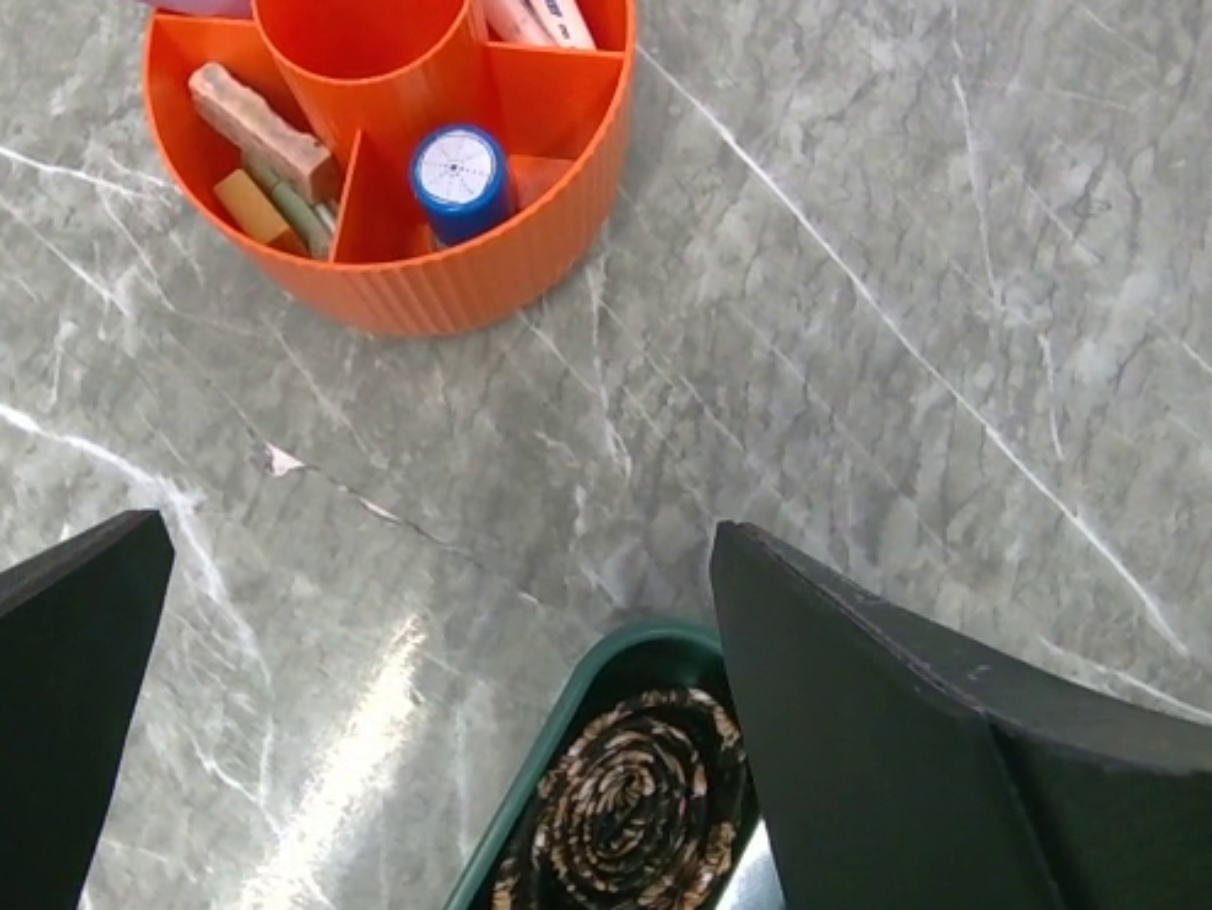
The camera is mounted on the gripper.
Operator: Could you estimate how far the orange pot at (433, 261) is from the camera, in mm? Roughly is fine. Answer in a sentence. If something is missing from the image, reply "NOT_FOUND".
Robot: The scene depth at the orange pot at (433, 261) is 268 mm.
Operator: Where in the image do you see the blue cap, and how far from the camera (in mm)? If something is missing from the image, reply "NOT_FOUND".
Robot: (460, 175), 271 mm
